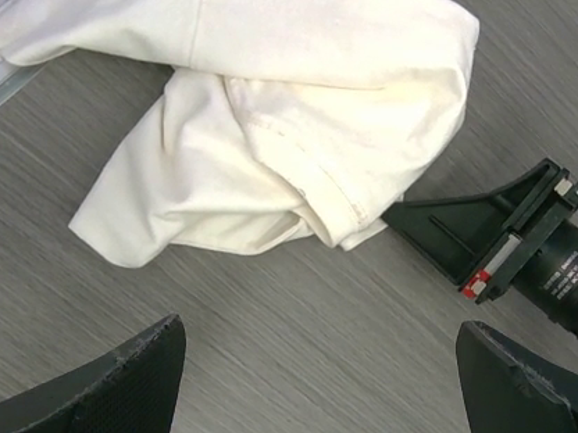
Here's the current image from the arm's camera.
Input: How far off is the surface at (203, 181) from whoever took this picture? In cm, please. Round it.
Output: 33 centimetres
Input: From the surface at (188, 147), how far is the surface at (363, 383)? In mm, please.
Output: 198 millimetres
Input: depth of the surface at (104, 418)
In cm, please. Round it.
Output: 9 centimetres
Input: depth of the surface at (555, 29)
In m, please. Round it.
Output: 0.49 metres
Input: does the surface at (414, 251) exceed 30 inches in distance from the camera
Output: No
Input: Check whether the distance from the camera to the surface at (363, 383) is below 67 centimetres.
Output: Yes
